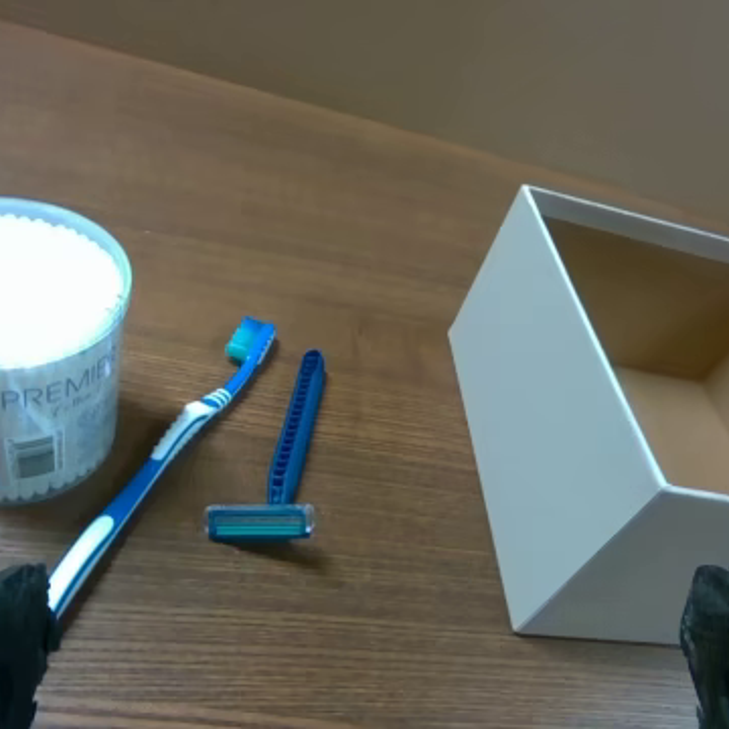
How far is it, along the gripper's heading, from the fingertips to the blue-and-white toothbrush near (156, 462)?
14.9 centimeters.
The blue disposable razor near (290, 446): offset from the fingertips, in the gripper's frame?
Left by 3.6 centimeters, down by 8.9 centimeters, forward by 17.6 centimeters.
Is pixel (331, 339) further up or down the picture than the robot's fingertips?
Up.
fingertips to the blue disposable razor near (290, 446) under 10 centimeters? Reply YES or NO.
NO.
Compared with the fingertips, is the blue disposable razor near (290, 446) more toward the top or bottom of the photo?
Top.
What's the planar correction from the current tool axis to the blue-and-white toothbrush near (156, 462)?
Left by 8.6 centimeters, down by 7.9 centimeters.
